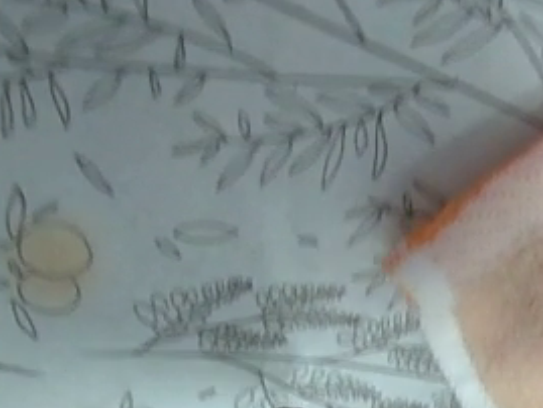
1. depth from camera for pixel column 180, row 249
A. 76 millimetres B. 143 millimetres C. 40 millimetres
B.
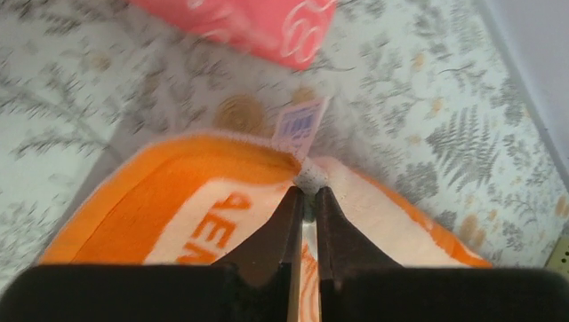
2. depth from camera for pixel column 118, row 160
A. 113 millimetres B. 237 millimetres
B.
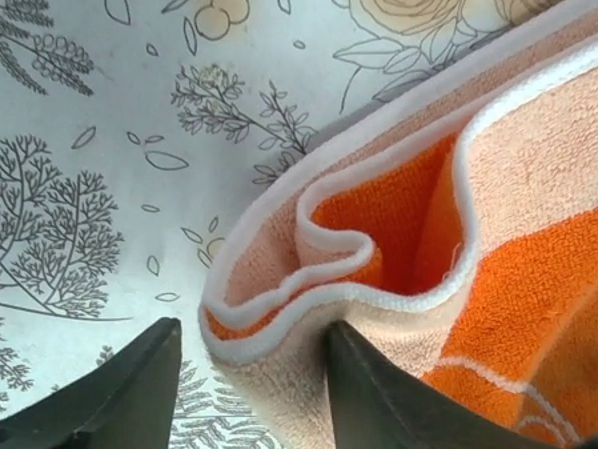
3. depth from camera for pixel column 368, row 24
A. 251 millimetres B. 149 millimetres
B.
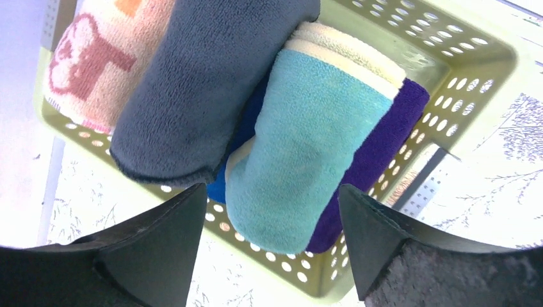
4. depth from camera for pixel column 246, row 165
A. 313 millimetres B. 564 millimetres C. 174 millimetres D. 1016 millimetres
C.
